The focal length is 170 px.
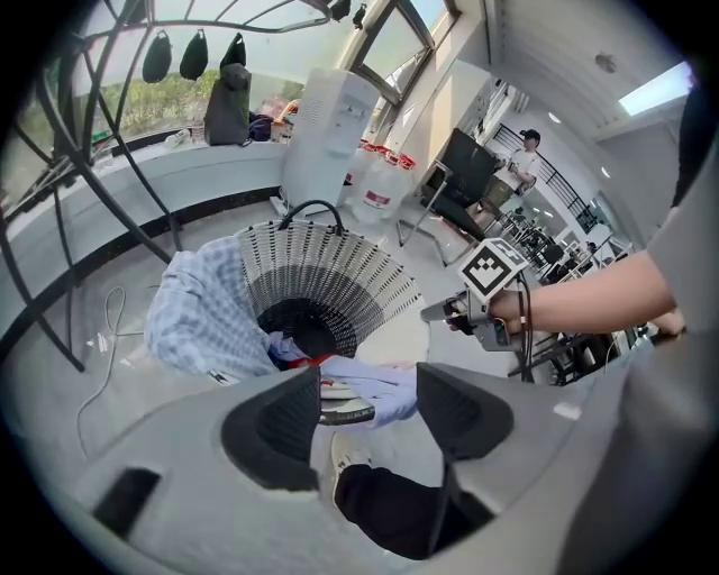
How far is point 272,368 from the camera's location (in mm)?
378

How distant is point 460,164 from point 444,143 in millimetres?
654

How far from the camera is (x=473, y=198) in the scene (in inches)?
46.41

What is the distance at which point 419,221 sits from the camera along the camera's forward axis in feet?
3.629

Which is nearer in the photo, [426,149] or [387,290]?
[387,290]

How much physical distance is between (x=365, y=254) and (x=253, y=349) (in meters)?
0.347

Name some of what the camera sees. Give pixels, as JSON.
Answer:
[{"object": "lavender garment", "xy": [379, 384]}]

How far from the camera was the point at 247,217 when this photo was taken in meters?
0.830

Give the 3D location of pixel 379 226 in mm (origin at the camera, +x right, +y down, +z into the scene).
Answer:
(119, -471, 1343)

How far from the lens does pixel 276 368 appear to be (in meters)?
0.424

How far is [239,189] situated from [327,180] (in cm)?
52.3

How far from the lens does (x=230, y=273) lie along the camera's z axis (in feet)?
0.856

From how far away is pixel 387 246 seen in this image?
1201 mm

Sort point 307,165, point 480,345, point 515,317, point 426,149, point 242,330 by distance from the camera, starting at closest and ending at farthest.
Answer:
point 515,317 < point 242,330 < point 307,165 < point 480,345 < point 426,149

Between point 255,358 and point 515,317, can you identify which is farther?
point 255,358

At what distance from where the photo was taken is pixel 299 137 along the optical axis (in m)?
0.730

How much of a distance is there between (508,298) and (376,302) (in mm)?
333

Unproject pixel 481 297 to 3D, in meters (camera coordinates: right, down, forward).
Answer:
(0.161, 0.019, 0.208)
